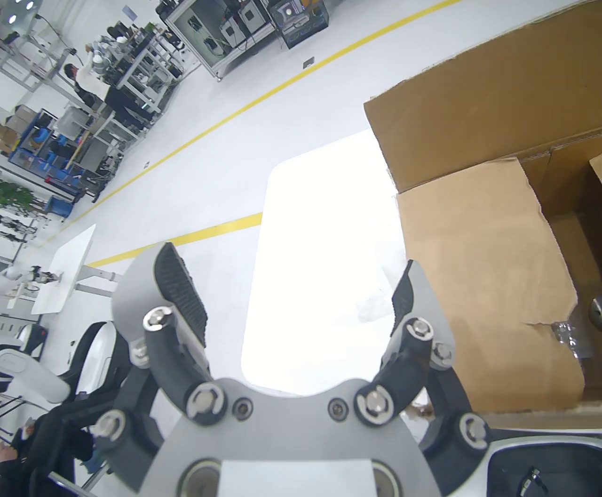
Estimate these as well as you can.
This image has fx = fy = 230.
The distance between the lens and the point at (x=184, y=204) is 7.2ft.
The range from the camera to the point at (x=112, y=44) is 11.0ft.
Relative to the camera, the point at (x=298, y=91) sits at a depth of 6.2ft.
Ranking the point at (x=250, y=84) and the point at (x=494, y=368) by depth, the farther comes out as the point at (x=250, y=84).
